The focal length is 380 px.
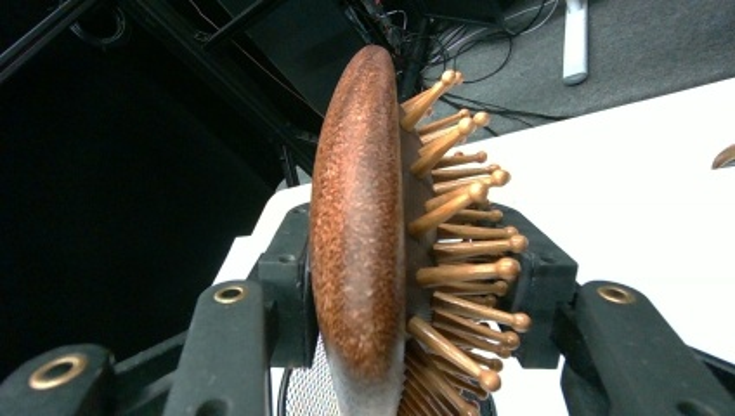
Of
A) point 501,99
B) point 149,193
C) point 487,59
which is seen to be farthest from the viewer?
point 487,59

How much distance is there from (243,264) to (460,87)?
125.3 centimetres

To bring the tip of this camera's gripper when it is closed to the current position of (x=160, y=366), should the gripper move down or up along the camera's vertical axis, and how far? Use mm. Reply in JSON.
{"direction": "down", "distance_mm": 21}

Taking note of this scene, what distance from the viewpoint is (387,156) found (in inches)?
2.43

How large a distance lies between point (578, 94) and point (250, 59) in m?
1.07

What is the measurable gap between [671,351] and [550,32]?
1.58 metres

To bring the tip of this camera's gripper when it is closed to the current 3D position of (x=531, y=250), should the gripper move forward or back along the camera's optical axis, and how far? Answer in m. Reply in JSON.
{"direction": "back", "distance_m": 0.034}

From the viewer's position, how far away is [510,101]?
1.28 m

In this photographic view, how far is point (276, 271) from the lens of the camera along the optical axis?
0.07m

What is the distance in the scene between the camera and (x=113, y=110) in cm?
108.5

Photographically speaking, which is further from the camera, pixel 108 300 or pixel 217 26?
pixel 217 26

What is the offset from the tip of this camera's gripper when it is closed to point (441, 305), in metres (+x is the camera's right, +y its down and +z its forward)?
(0.007, 0.014, -0.033)

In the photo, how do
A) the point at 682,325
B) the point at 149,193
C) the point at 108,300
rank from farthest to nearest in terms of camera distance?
the point at 149,193
the point at 108,300
the point at 682,325

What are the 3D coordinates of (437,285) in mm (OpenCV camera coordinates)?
(14, 16, 76)

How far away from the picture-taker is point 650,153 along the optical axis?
10.99 inches

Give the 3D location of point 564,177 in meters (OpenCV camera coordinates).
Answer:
(0.164, -0.025, 0.311)

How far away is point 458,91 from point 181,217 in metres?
1.11

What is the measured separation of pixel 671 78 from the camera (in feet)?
3.19

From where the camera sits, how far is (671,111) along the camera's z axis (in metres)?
0.29

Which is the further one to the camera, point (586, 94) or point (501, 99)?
point (501, 99)

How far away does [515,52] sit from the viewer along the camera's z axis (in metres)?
1.41

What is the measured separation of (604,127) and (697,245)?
138mm

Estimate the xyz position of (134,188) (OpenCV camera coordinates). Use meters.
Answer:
(-0.690, -0.057, 1.111)

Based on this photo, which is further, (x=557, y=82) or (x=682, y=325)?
(x=557, y=82)

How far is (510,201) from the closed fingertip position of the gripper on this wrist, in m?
0.22

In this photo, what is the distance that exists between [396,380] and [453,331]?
0.02 m

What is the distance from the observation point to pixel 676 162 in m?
0.26
